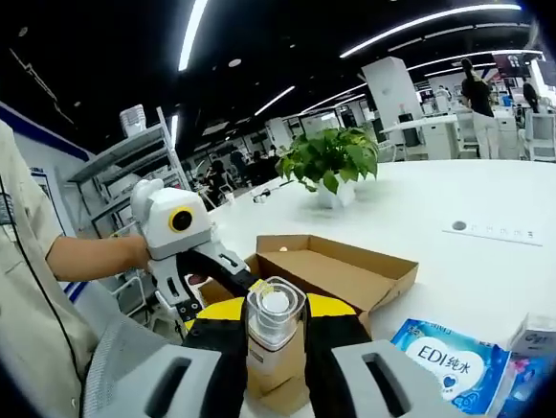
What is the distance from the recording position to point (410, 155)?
3.458m

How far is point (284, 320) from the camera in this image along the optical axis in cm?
9.6

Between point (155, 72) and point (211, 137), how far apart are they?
11.835 ft

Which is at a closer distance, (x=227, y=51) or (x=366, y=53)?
(x=227, y=51)

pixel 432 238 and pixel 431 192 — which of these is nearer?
pixel 432 238

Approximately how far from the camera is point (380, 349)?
0.166ft

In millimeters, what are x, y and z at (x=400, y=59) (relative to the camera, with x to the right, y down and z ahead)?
(3323, -4018, 3560)

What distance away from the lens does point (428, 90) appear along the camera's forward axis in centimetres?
391.7

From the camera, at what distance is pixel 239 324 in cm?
7.9

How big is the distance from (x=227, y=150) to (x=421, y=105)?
5.763m

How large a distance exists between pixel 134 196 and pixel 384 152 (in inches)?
116.67

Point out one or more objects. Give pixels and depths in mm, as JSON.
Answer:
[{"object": "open cardboard box", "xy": [337, 275], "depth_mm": 323}]

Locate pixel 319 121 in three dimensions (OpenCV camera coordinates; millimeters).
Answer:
(1228, -2607, 5530)

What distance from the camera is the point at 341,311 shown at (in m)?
0.087

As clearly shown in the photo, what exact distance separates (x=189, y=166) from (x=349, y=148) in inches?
237.31

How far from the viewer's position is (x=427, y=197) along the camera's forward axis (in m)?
0.512

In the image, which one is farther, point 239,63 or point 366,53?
point 366,53

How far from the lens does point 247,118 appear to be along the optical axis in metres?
5.360
